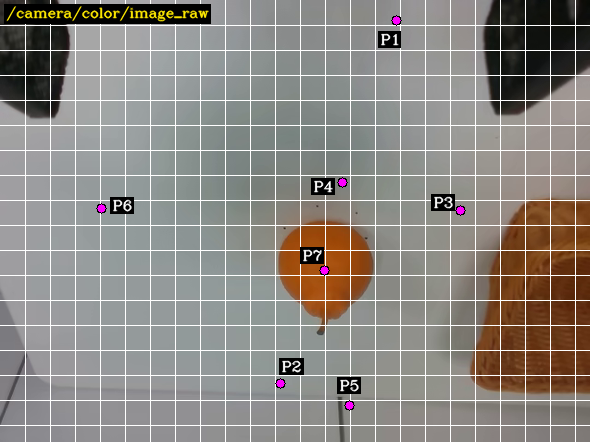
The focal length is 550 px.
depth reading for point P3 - 50.3 centimetres
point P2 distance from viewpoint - 67.7 centimetres
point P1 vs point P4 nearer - point P1
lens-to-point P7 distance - 46.0 centimetres
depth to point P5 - 71.0 centimetres
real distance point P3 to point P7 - 14.2 centimetres
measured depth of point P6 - 47.6 centimetres
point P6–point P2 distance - 32.5 centimetres
